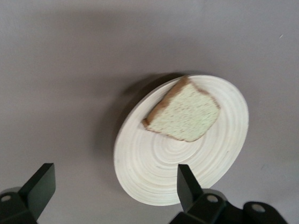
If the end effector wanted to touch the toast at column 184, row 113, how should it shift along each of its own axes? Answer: Head 111 millimeters to the right, 14 millimeters up and 221 millimeters forward.
